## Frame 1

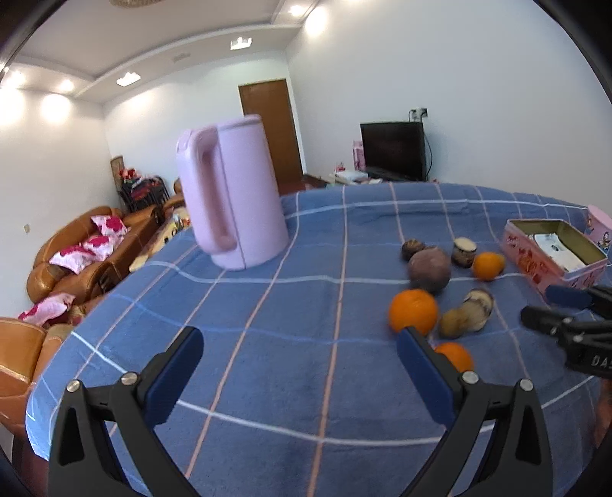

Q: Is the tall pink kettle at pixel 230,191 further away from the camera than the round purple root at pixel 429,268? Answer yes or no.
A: yes
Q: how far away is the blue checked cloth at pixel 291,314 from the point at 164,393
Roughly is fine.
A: approximately 18 cm
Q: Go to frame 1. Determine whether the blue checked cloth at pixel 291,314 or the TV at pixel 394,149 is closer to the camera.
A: the blue checked cloth
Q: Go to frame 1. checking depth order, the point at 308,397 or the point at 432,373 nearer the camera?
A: the point at 432,373
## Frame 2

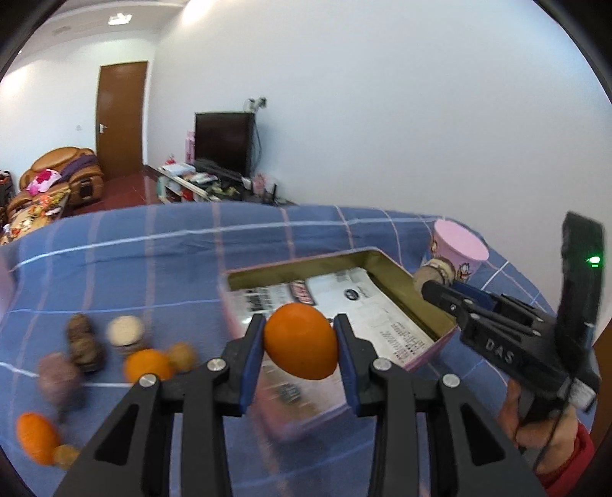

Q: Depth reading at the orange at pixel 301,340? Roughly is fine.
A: approximately 10 cm
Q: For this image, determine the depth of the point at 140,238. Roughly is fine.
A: approximately 24 cm
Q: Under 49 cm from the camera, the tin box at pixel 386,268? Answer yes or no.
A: yes
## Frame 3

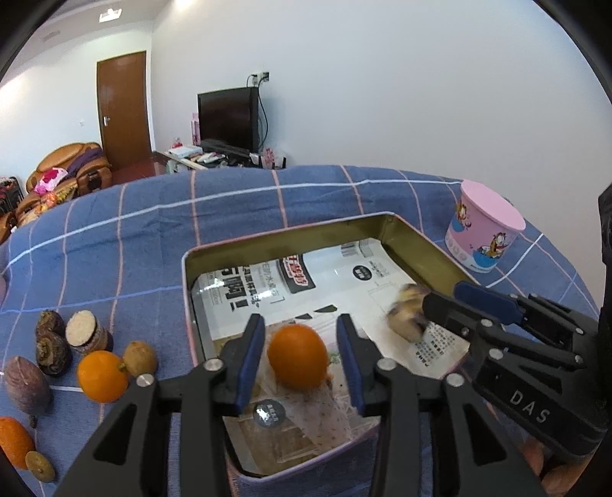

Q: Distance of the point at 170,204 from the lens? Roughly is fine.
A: approximately 21 cm
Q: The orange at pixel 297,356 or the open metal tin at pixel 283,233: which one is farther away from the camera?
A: the open metal tin
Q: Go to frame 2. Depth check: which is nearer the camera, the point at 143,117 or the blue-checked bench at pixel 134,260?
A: the blue-checked bench at pixel 134,260
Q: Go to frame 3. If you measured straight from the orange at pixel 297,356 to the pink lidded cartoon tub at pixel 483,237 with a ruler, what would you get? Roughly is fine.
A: approximately 24 cm
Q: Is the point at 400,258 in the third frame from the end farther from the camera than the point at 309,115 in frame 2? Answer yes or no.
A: no
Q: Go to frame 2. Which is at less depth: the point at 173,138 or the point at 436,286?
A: the point at 436,286
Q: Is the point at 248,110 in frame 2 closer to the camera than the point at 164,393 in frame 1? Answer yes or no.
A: no
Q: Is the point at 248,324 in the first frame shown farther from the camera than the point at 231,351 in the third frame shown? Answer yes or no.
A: yes
